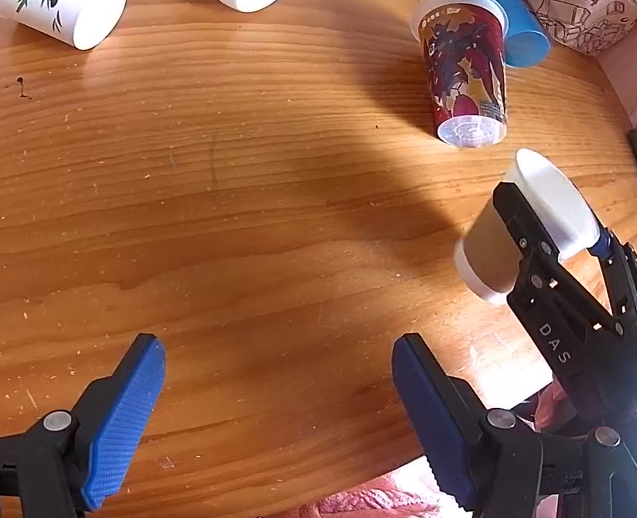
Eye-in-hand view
[request] the depth at the spot at pixel (x=393, y=419) in centimeters?
[reply] 22.4 cm
[request] What's the camera depth reading for the spot at pixel (x=410, y=206) in centimeters?
[reply] 26.8 cm
[request] Which of the spot at pixel (x=29, y=105) and the spot at pixel (x=450, y=210) is at the greater distance from the camera?
[reply] the spot at pixel (x=450, y=210)
